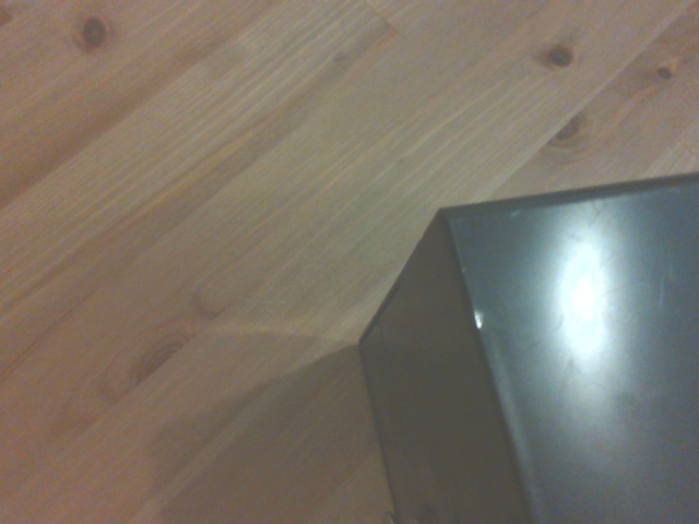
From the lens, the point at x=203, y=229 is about 31.8 centimeters away.
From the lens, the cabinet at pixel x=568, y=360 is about 14.5 centimeters away.
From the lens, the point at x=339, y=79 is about 35.2 centimeters away.
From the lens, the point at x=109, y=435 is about 28.6 centimeters away.
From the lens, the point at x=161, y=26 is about 35.0 centimeters away.
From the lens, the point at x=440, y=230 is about 15.4 centimeters away.
